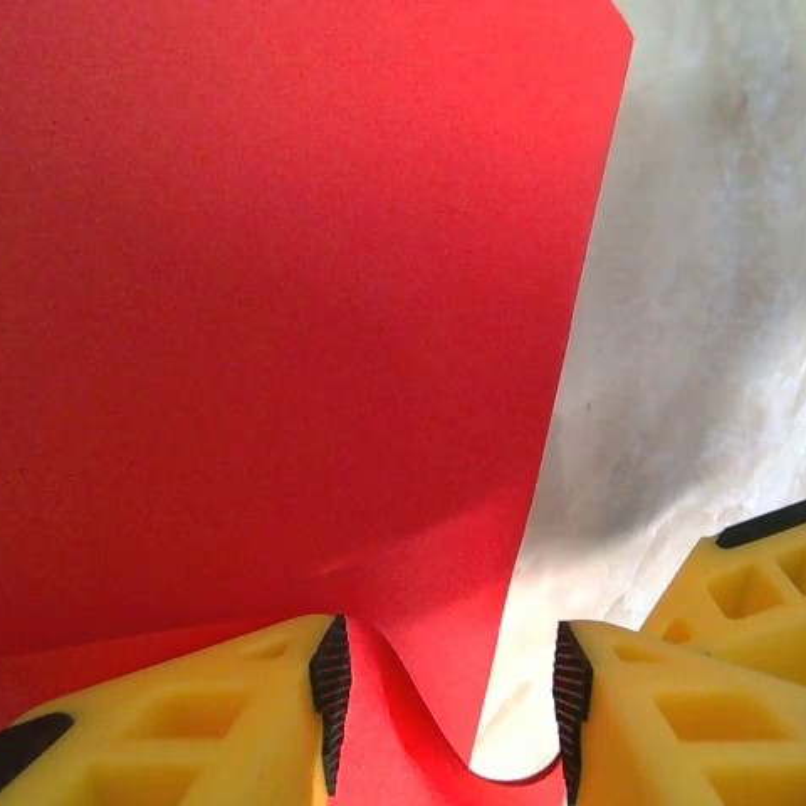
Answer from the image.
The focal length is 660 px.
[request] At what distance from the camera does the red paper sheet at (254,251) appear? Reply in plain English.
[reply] 0.083 m, roughly.
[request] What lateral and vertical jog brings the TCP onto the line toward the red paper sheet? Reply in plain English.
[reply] 0.025 m left and 0.053 m up, roughly.
